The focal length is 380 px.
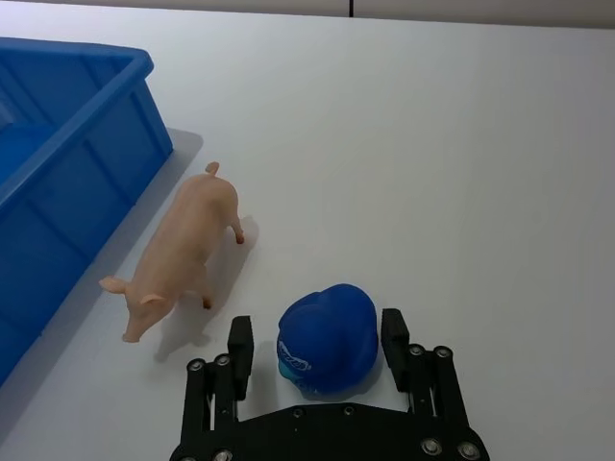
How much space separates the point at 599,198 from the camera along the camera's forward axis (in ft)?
0.730

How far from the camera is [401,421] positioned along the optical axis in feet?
0.349

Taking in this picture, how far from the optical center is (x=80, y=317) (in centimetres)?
20.7

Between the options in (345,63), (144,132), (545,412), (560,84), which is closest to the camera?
(545,412)

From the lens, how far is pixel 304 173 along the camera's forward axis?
0.855 ft

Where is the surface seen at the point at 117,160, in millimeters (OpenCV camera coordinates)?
(-116, -43, 231)

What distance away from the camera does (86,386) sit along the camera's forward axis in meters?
0.183

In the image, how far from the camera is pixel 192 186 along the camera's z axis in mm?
190

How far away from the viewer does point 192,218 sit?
0.182 m

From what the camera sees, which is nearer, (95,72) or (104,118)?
(104,118)

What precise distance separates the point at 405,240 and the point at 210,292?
113 mm

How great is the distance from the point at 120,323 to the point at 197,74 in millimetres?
248

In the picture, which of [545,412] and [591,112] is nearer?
[545,412]

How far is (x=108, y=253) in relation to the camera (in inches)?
9.17

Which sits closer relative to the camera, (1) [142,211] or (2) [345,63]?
(1) [142,211]

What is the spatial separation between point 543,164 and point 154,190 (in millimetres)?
261

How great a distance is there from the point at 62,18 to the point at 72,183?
38.1 centimetres

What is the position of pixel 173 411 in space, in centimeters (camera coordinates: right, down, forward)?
(-6.1, 8.3, 17.3)

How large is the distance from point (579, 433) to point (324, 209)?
6.43 inches

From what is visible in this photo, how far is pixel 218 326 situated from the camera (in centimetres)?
19.7

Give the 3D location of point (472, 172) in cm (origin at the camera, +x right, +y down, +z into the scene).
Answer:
(10.8, -3.8, 24.5)

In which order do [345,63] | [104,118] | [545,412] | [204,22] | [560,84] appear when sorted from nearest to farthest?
[545,412], [104,118], [560,84], [345,63], [204,22]

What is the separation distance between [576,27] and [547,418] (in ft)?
1.175
